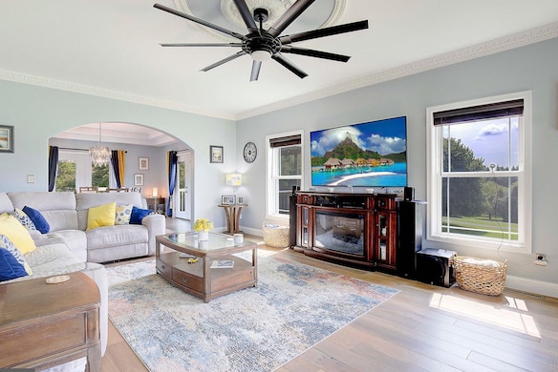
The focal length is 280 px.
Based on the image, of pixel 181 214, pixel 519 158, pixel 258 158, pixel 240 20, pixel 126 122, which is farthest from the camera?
pixel 181 214

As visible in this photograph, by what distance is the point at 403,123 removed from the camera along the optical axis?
3858mm

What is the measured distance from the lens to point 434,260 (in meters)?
3.28

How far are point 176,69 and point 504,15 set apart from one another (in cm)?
368

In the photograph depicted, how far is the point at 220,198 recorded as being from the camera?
641cm

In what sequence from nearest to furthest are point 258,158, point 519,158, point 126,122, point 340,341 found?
point 340,341, point 519,158, point 126,122, point 258,158

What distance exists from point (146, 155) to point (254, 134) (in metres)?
5.23

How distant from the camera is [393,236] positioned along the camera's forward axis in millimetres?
3589

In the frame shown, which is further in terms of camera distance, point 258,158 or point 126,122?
point 258,158

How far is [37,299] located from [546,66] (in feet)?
14.7

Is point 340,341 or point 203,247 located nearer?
point 340,341

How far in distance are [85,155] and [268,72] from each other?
22.8 ft

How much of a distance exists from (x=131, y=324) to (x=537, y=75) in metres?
4.55

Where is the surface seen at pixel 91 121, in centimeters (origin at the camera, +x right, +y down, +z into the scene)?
(-312, -107, 466)

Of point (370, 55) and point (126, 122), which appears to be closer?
point (370, 55)

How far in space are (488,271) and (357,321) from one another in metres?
1.64

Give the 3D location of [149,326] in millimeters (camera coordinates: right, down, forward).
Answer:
(-1054, 1146, 2286)

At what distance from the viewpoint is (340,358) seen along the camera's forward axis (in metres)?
1.92

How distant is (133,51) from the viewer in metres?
3.32

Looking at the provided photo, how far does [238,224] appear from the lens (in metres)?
6.36

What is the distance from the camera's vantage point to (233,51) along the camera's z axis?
331cm

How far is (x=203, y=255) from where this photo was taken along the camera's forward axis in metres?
2.73

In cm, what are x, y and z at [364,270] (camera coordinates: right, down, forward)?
(115, 114, 384)
